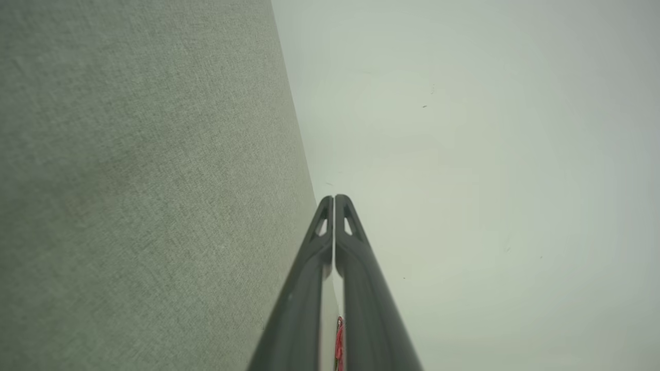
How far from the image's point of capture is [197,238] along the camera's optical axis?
7.15 inches

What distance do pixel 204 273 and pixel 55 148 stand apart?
11.8cm

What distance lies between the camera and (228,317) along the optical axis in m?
0.215

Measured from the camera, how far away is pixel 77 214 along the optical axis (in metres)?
0.115

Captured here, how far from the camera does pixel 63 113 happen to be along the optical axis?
0.362 feet

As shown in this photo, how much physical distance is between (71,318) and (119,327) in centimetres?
2.5

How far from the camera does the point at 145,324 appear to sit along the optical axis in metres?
0.144

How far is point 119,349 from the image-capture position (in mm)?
129

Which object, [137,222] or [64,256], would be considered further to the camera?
[137,222]

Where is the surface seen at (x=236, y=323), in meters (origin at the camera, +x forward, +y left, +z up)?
(0.225, 0.085, -0.116)

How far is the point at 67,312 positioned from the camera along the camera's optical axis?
10.9 centimetres

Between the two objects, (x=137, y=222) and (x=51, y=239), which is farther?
(x=137, y=222)

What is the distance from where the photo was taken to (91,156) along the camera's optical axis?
122 mm

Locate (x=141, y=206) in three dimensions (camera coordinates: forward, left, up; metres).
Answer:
(0.146, 0.113, -0.006)

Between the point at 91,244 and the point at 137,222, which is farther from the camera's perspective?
the point at 137,222

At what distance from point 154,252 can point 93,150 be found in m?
0.067

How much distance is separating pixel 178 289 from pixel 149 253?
0.113 ft

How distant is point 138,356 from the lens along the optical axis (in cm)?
13.9

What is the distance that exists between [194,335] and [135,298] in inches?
2.35

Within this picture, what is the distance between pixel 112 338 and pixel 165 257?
50 mm

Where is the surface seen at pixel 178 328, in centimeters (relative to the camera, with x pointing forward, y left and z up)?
(16.5, 10.3, -8.9)
